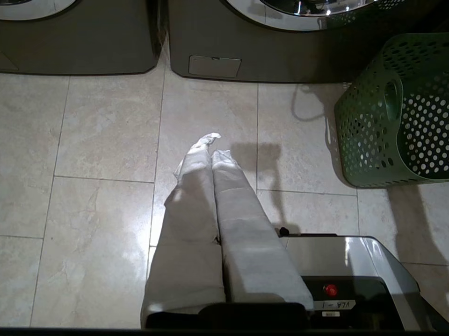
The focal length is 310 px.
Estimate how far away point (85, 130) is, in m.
1.07
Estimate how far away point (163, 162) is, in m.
1.04
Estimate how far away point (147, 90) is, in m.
1.10
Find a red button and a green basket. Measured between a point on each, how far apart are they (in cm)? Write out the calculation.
Red button: at (330, 288), depth ≈ 69.9 cm
Green basket: at (422, 148), depth ≈ 95.7 cm
Gap across the image ≈ 54.1 cm
Depth gap = 95.7 - 69.9 = 25.8 cm
Straight-line distance = sqrt(gap across the image^2 + depth gap^2) = sqrt(54.1^2 + 25.8^2) = 59.9 cm
